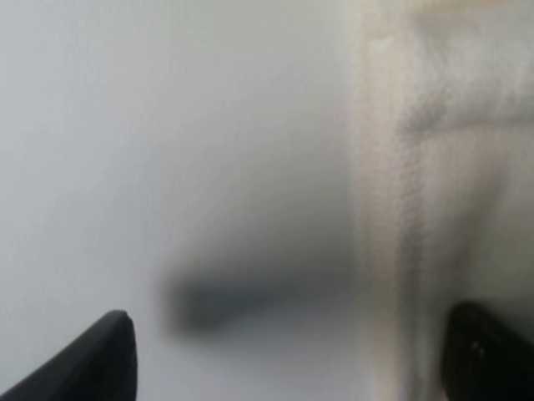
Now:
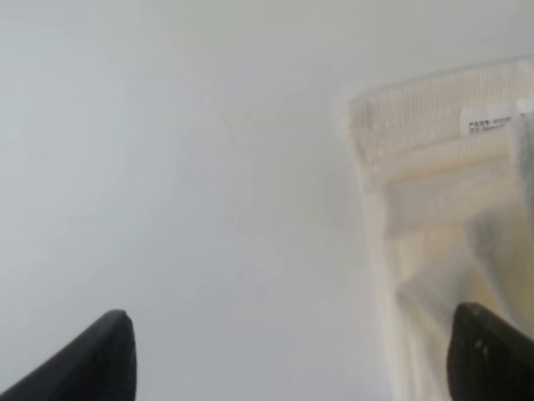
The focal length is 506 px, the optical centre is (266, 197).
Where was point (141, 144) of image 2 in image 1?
out of view
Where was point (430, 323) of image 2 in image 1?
hidden
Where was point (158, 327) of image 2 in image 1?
[27, 317]
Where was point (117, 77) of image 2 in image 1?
out of view
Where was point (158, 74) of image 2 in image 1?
out of view
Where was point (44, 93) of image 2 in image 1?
out of view
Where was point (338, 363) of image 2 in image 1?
[322, 376]
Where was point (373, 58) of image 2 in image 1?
out of view
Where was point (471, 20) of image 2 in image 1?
out of view
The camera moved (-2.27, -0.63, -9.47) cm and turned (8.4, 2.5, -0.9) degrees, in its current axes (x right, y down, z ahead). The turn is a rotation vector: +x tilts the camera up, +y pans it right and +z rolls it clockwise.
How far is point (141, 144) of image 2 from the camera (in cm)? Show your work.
In image 1: out of view, so can't triangulate
Depth: about 20.0 cm
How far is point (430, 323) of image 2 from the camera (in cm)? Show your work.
In image 1: hidden, so can't triangulate
Depth: about 20.6 cm
